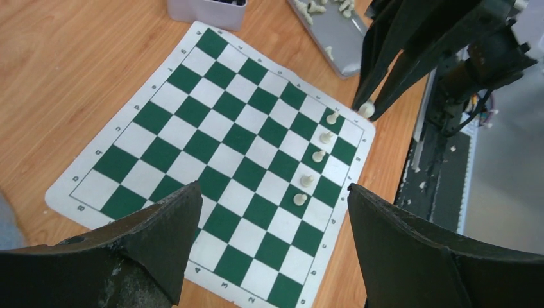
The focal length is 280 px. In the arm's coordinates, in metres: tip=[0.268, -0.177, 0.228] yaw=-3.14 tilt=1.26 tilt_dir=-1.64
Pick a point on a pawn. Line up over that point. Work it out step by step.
Pawn: pixel (299, 200)
Spot straight below the gripper: (232, 229)
Error right in the picture ≈ 0.088 m
Error up in the picture ≈ 0.042 m
Picture right, in the arm's axes = (cos(yaw), sin(yaw)) = (cos(-3.14), sin(-3.14)) = (-1.000, -0.002)
Picture up, in the arm's axes = (-sin(yaw), cos(yaw)) = (0.002, -1.000)
Move = error right × picture right + error up × picture up = 0.088 × (-1.000, -0.002) + 0.042 × (0.002, -1.000) = (-0.088, -0.042) m
Target = tip + move = (0.268, -0.177) + (-0.088, -0.042) = (0.180, -0.219) m
Length of the move = √((-0.088)² + (-0.042)²) = 0.098 m
Lined up before the move (within 0.02 m)? 0.098 ≥ 0.02, so no
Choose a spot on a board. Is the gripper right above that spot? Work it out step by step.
Board: pixel (220, 124)
Spot straight below the gripper: (232, 229)
Error right in the picture ≈ -0.027 m
Error up in the picture ≈ 0.142 m
Picture right, in the arm's axes = (cos(yaw), sin(yaw)) = (cos(-3.14), sin(-3.14)) = (-1.000, -0.002)
Picture up, in the arm's axes = (-sin(yaw), cos(yaw)) = (0.002, -1.000)
Move = error right × picture right + error up × picture up = -0.027 × (-1.000, -0.002) + 0.142 × (0.002, -1.000) = (0.027, -0.142) m
Target = tip + move = (0.268, -0.177) + (0.027, -0.142) = (0.295, -0.319) m
Length of the move = √(0.027² + (-0.142)²) = 0.145 m
Lined up (within 0.02 m)? 0.145 ≥ 0.02, so no
